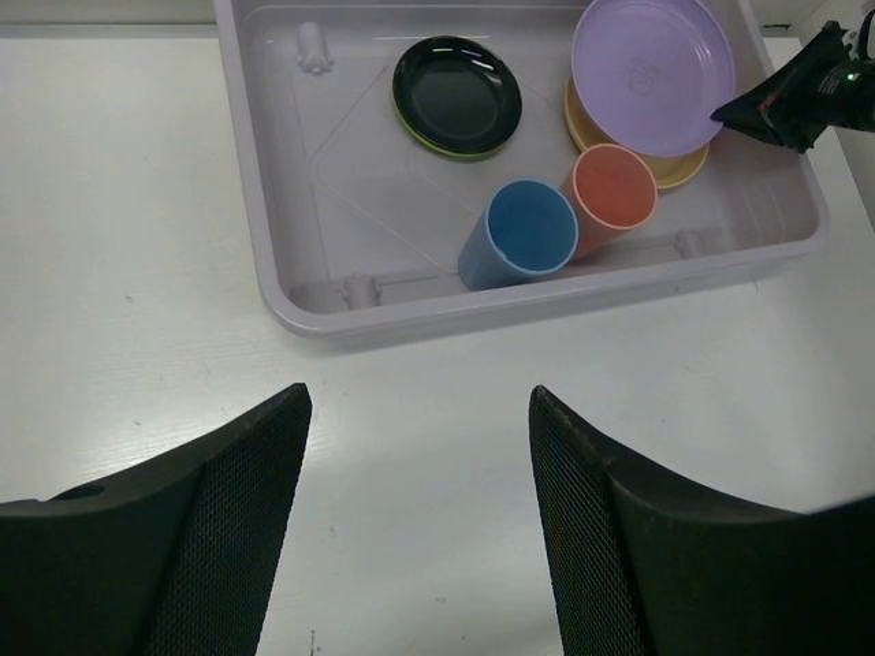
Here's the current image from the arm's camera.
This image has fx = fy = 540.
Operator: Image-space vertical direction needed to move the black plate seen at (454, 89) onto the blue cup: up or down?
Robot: Down.
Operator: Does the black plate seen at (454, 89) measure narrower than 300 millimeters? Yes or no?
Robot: Yes.
